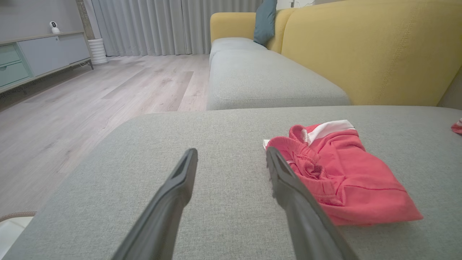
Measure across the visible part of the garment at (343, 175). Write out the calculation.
Real span ≈ 14.3 cm
Endpoints: (299, 125), (385, 222)
Span in pixels = √((385 − 299)² + (222 − 125)²) = 130 px
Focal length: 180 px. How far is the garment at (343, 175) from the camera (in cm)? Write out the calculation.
Distance from the camera = focal length × real span ÷ span in pixels = 180 × 14.3 ÷ 130 = 19.8 cm
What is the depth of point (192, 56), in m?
3.29
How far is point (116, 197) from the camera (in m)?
0.24
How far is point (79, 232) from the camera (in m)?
0.20
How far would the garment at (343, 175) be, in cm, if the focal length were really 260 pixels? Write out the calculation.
Distance from the camera = focal length × real span ÷ span in pixels = 260 × 14.3 ÷ 130 = 28.6 cm
